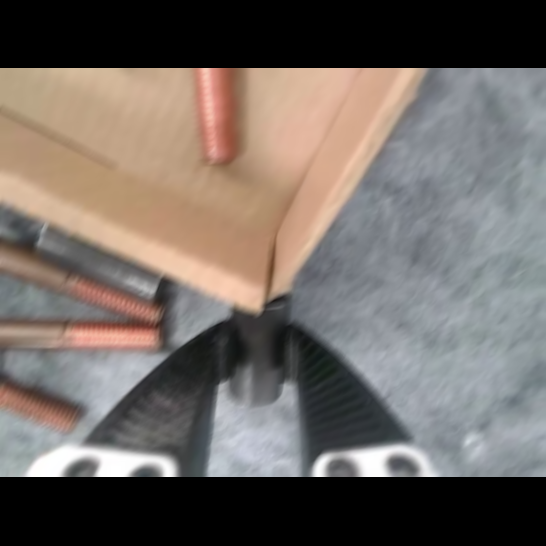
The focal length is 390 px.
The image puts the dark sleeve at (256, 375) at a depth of 121 mm.
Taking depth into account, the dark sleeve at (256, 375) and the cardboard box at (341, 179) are 70 mm apart.
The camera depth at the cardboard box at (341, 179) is 77 mm.
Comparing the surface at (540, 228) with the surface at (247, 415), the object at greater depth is the surface at (247, 415).
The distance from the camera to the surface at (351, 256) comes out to 128 mm.
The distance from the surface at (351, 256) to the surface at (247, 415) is 71 mm.
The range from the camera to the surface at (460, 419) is 144 mm.
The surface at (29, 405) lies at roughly 140 mm from the camera.
